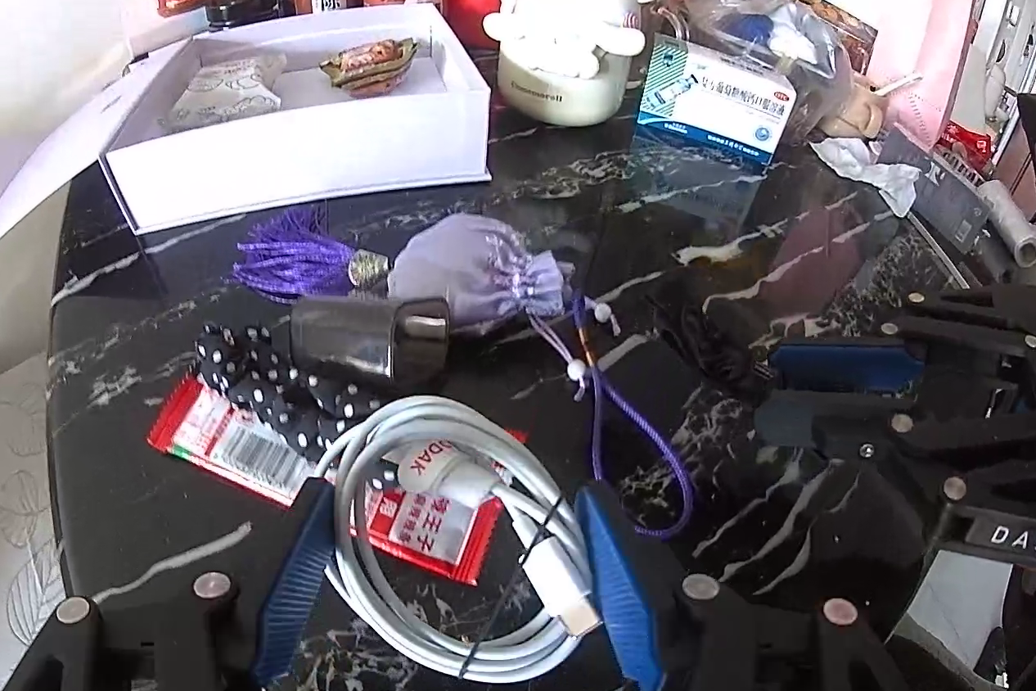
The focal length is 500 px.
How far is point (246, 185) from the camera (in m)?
0.26
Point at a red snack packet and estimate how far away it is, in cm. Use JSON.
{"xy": [252, 449], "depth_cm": 17.3}
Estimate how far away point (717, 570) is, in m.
0.16
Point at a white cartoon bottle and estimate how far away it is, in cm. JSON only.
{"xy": [570, 27], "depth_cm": 25.9}
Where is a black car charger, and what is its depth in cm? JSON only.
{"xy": [376, 337], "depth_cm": 16.5}
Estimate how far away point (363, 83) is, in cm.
33.1
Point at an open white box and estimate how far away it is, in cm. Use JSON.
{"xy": [300, 149], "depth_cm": 25.1}
